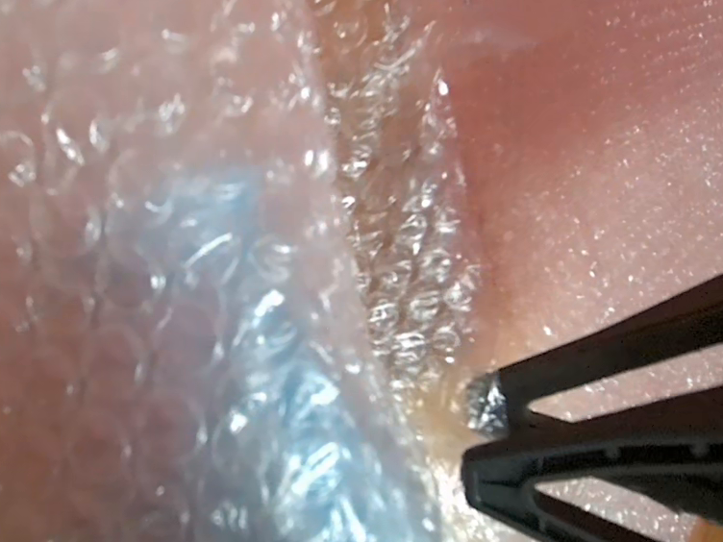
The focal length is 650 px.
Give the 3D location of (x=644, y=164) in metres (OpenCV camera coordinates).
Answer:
(0.125, -0.046, 0.348)

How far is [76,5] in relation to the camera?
0.276 ft

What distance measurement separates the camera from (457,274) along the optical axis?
0.215 metres

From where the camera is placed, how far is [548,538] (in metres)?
0.175

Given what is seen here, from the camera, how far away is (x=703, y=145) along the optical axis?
414 millimetres

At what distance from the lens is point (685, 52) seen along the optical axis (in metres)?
0.404

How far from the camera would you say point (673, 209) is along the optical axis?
0.373 metres

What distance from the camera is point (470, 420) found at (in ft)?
0.695

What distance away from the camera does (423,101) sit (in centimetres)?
20.7

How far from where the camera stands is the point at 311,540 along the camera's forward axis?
3.85 inches
